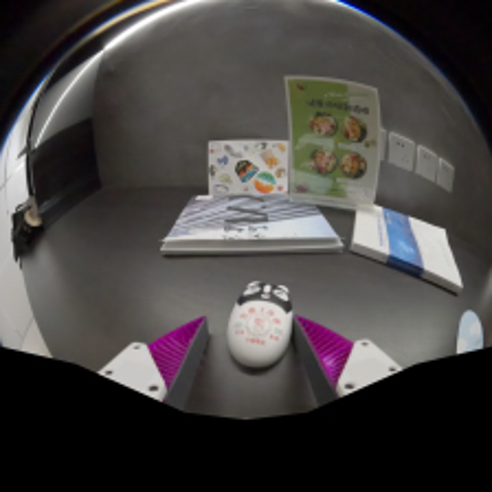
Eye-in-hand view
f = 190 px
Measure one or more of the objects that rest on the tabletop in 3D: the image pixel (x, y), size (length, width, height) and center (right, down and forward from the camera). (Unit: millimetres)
- white panda computer mouse: [260, 323]; [76, 52, 55]; [14, 78, 165] mm

